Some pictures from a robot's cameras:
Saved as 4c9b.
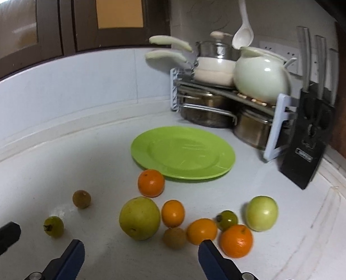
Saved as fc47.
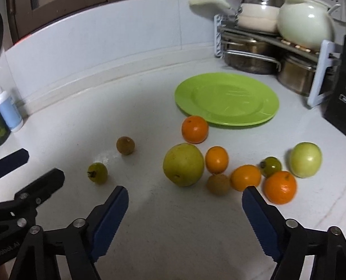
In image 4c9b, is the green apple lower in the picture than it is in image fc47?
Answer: Yes
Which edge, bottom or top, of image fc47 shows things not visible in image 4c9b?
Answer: Bottom
